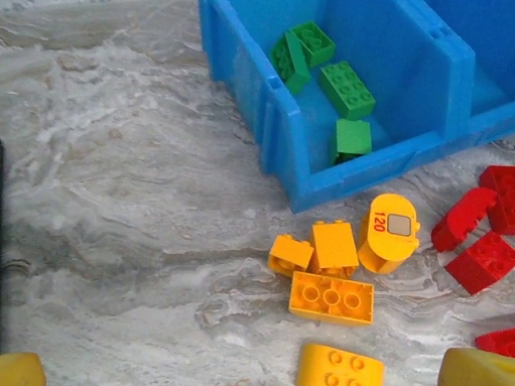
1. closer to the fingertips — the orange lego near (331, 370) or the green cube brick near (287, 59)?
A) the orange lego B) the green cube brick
A)
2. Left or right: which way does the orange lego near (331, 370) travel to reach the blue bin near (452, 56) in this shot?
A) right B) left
A)
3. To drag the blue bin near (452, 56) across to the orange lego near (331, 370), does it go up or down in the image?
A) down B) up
A)
